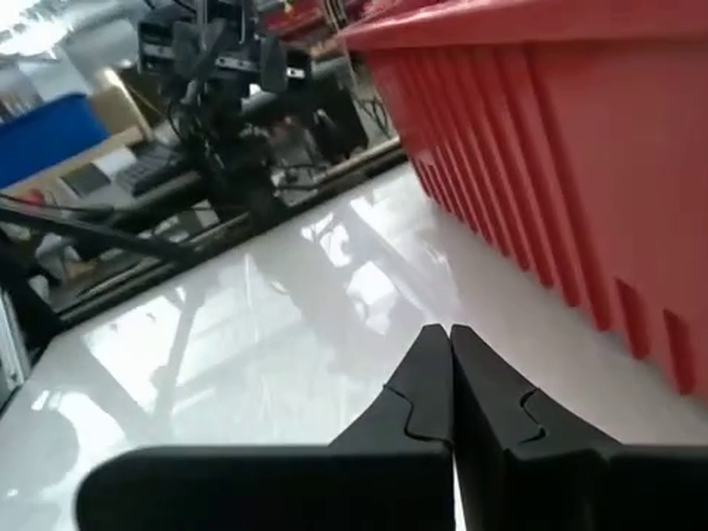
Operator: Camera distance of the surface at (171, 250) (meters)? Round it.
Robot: 0.77 m.
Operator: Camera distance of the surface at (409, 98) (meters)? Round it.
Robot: 0.45 m.
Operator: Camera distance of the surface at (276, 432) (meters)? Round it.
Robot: 0.38 m.
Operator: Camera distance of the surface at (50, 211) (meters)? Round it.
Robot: 0.73 m.
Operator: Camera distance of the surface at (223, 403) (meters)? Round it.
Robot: 0.44 m.
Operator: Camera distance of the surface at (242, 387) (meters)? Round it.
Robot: 0.45 m.
